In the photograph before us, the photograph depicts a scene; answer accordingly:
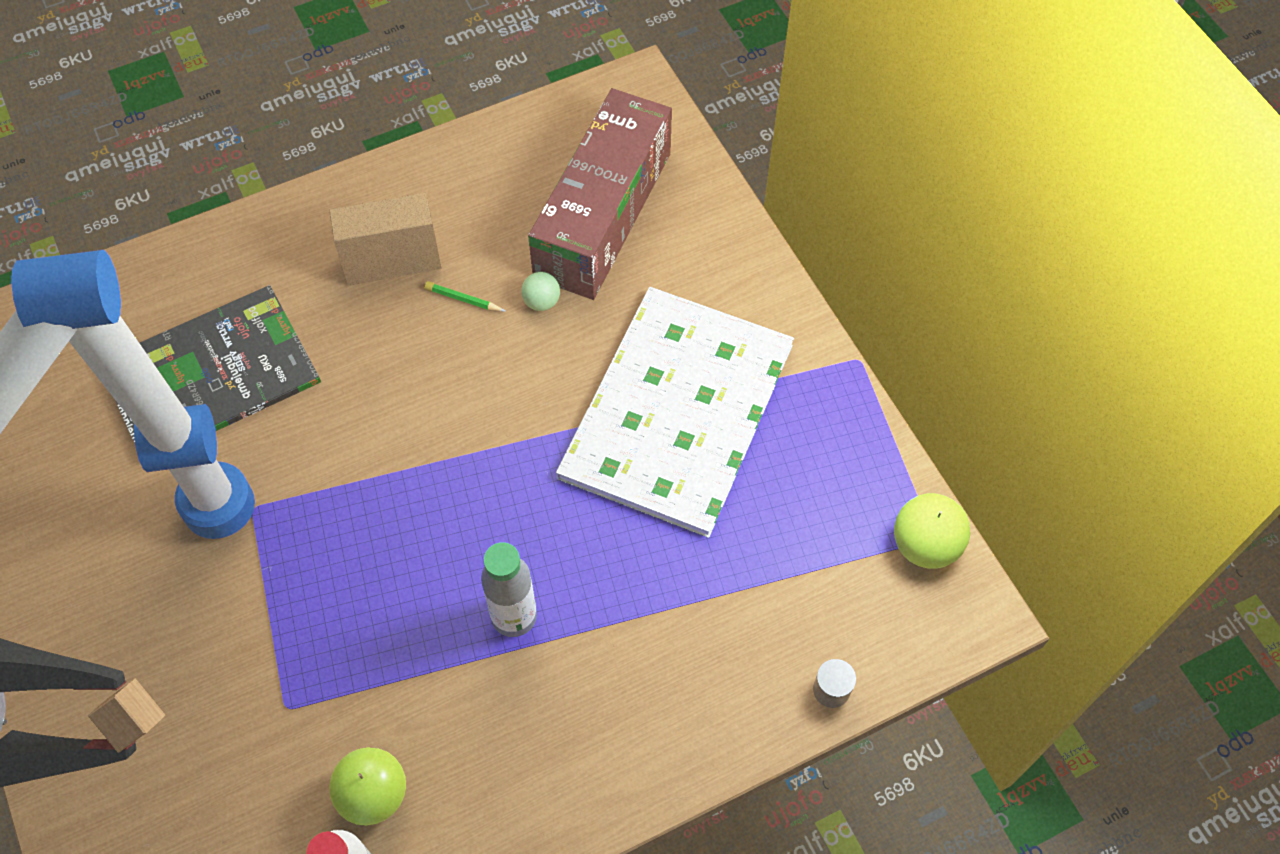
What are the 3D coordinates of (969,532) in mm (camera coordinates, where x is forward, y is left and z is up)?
(1280, -303, -97)

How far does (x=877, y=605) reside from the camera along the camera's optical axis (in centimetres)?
129.6

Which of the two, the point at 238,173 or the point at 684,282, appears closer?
the point at 684,282

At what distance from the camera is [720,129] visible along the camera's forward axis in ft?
8.926

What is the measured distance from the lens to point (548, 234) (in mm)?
1397

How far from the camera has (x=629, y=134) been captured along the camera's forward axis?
145.7cm

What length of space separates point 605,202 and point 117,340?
21.78 inches

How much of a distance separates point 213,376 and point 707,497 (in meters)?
0.511

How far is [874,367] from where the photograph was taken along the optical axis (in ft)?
6.256

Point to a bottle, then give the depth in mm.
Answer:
(508, 590), 1186 mm

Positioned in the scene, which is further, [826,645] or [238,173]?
[238,173]

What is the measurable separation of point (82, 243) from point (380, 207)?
1.415 m

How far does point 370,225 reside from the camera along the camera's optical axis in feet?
4.586

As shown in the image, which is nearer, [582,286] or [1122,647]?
[582,286]

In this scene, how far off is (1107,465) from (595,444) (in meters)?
0.535

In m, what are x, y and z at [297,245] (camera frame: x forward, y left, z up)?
(1.485, 0.365, 0.193)

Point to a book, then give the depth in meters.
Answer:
(233, 359), 1.406 meters

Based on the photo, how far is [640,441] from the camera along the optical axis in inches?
53.40

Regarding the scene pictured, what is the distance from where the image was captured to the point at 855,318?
6.231 ft
